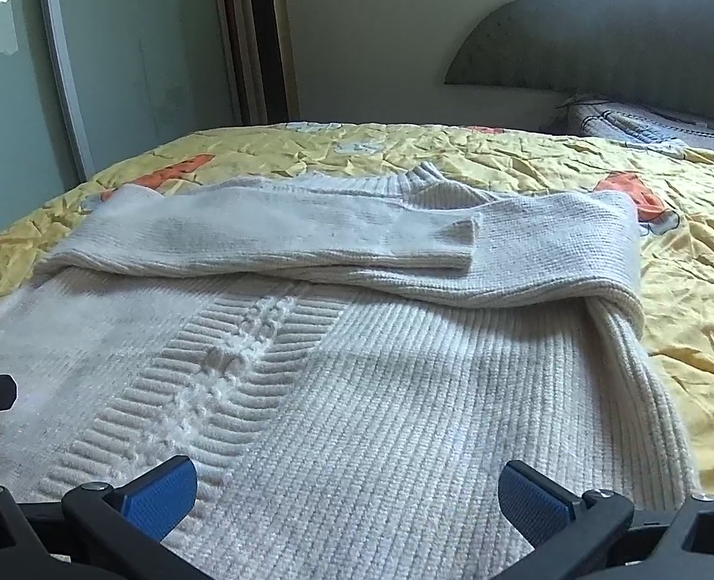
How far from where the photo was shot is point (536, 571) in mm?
60

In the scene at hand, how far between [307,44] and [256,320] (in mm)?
1465

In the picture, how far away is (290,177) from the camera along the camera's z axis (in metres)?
0.52

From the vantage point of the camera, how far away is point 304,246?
32.4cm

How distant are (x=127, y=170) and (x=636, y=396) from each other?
0.74m

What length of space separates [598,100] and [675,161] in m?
0.75

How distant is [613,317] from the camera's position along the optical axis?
0.737ft

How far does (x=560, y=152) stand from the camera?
62.3cm

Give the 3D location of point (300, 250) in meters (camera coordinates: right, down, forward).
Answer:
(-0.037, -0.027, 0.316)

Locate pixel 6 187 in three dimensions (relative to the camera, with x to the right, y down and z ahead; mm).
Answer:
(-761, -252, 826)

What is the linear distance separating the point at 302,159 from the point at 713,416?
0.55 m

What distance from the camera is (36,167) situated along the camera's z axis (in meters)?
0.90

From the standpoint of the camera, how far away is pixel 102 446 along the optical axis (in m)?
0.20

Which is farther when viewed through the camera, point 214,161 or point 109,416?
point 214,161

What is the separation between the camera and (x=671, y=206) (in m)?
0.44

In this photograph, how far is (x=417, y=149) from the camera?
65.0 centimetres

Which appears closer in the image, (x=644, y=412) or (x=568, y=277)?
(x=644, y=412)

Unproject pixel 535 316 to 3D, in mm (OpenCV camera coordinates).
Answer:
(103, 13, 262)

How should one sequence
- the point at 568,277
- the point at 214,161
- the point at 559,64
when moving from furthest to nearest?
the point at 559,64 → the point at 214,161 → the point at 568,277

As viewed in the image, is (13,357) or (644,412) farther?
(13,357)

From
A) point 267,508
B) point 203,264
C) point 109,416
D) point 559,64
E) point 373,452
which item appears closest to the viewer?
point 267,508

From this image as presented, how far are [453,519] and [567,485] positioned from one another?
0.155 ft

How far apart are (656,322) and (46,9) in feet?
4.07
